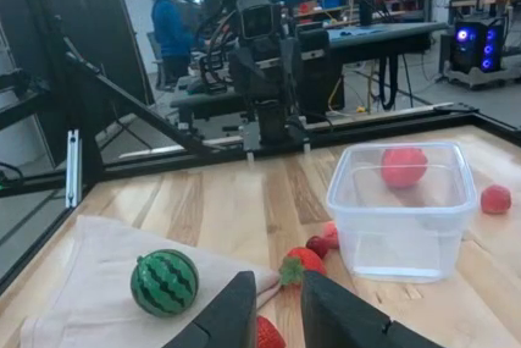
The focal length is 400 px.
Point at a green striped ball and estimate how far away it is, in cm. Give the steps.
Position in the image: (164, 277)
Edge pixels: (131, 283), (198, 283)
Size in the image = 198 - 131 = 67 px
Real size ≈ 6.1 cm
Distance from the camera = focal length × real size / size in the image = 400 × 6.1 / 67 = 36.4 cm
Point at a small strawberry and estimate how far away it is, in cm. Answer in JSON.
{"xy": [270, 347], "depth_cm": 31.2}
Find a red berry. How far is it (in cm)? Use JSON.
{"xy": [495, 197], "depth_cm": 44.8}
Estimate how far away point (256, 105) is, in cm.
73.6
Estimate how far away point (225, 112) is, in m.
1.116
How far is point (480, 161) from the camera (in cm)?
58.5
